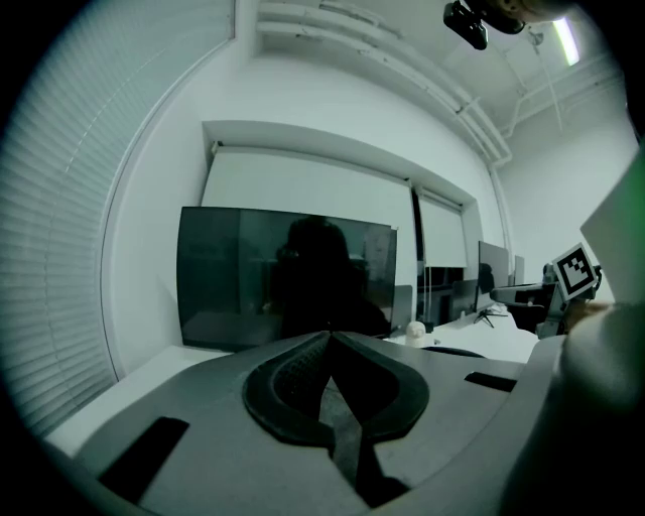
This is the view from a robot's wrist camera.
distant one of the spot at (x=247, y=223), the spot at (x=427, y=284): spot at (x=427, y=284)
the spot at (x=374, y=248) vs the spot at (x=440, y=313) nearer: spot at (x=374, y=248)
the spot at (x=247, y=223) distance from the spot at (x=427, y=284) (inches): 46.9
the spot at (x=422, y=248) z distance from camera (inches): 40.1
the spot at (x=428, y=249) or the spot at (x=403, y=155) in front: spot at (x=403, y=155)
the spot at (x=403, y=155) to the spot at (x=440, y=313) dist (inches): 50.4
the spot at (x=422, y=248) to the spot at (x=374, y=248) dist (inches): 32.7
